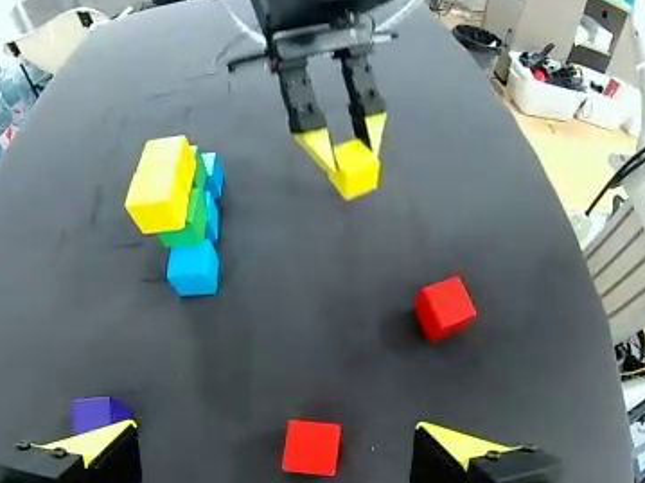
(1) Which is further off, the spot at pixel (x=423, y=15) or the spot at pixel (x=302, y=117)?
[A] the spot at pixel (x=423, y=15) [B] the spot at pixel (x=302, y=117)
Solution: [A]
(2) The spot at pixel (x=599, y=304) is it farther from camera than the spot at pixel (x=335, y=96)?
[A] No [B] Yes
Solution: [A]
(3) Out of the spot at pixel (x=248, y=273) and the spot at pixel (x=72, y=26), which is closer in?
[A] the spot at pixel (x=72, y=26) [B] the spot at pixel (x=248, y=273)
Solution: [B]
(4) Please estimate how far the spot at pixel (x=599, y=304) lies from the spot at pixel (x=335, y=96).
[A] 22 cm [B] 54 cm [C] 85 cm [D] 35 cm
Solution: [D]
